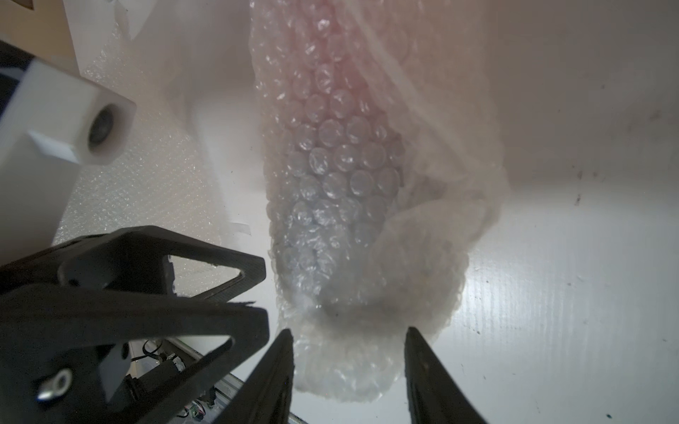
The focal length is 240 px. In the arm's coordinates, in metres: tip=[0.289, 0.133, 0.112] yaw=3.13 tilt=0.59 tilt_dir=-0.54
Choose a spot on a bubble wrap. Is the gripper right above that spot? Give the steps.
Bubble wrap: pixel (152, 189)
Going straight down, the gripper lands at: (409, 258)
Offset right in the picture ≈ -0.392 m
Offset up in the picture ≈ 0.028 m
Picture right, in the arm's axes = (cos(yaw), sin(yaw)) = (cos(3.13), sin(3.13)) = (-1.000, 0.012)
Picture up, in the arm's axes = (-sin(yaw), cos(yaw)) = (-0.012, -1.000)
Move = offset right · picture right + offset up · picture up = -0.392 · (-1.000, 0.012) + 0.028 · (-0.012, -1.000) = (0.392, -0.033) m
New position = tip + move = (0.289, 0.133) + (0.392, -0.033) = (0.681, 0.100) m
Distance to move = √(0.392² + (-0.033)²) = 0.393 m
Lined up (within 0.02 m)? 0.393 ≥ 0.02, so no
